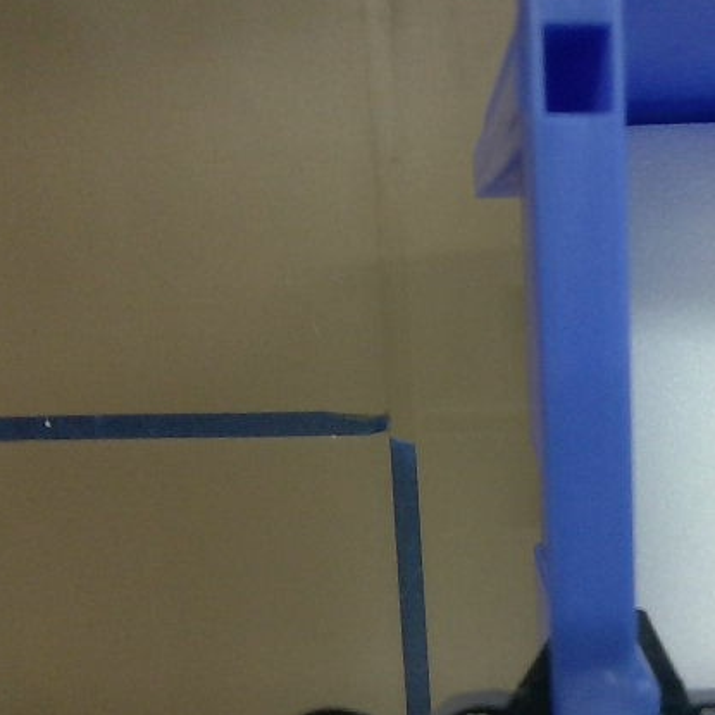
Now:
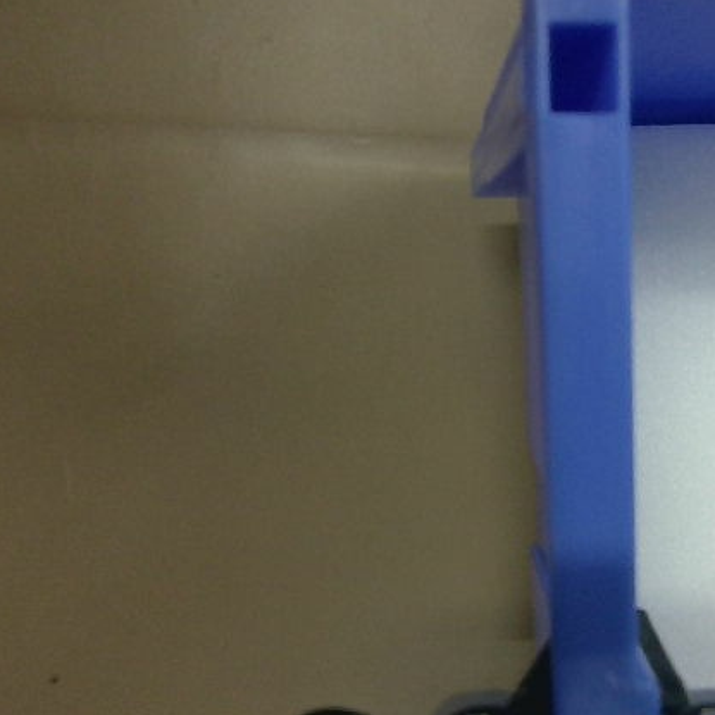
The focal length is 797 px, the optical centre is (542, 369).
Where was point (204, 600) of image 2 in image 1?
[66, 204]
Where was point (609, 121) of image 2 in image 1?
moved
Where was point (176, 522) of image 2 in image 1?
[34, 131]
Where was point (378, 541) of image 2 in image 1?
[215, 137]
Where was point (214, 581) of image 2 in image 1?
[73, 186]
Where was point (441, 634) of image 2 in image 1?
[283, 225]
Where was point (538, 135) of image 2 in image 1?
moved
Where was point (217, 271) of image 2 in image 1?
out of view
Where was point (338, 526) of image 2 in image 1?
[177, 124]
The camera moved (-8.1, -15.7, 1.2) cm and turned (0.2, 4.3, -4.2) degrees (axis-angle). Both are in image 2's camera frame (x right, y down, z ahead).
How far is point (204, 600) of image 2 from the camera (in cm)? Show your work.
In image 1: (66, 204)
Lens distortion: small
Corrected for the turn = (66, 204) rotated by (-0.2, -4.3, 4.2) degrees = (-4, 161)
Disparity in y = 161 − 600 = -439 px
Pixels from centre = 161 − 369 = -208 px
Depth = (focal length × move down − pixels from centre × move ahead) ÷ disparity = (797 × (-15.7) − (-208) × 1.2) ÷ (-439) = (-12512.9 − (-249.6)) ÷ (-439) = -12263.3 ÷ (-439) = 27.9 cm
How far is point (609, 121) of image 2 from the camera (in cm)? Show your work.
In image 1: it moved, so can't triangulate
Depth ≈ 10.0 cm
